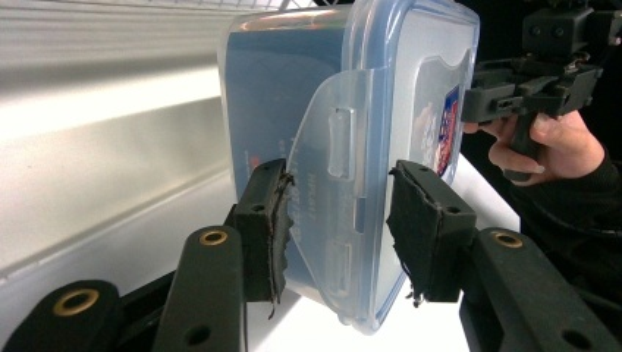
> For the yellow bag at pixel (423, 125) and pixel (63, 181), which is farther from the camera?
yellow bag not found
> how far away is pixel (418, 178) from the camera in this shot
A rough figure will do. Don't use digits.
ninety millimetres
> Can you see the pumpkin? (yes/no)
no
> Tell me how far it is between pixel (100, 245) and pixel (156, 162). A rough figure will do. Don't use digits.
fifty millimetres
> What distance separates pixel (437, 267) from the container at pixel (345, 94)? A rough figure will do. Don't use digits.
fifty millimetres
